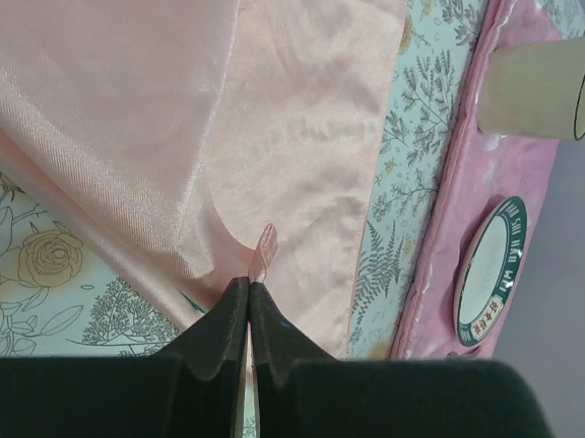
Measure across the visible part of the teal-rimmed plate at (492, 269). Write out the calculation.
Physical size: about 19.7 cm
Edges: (462, 344), (516, 196)
Size in pixels = sqrt((516 - 462)^2 + (344 - 196)^2) = 158 px
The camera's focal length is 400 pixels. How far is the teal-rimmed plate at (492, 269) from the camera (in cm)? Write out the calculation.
Depth = focal length * physical size / size in pixels = 400 * 19.7 / 158 = 49.9 cm
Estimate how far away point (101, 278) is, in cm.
19.0
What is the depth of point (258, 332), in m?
0.094
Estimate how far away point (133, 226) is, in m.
0.151
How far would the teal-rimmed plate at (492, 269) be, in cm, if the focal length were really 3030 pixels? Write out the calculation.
Depth = focal length * physical size / size in pixels = 3030 * 19.7 / 158 = 377.8 cm
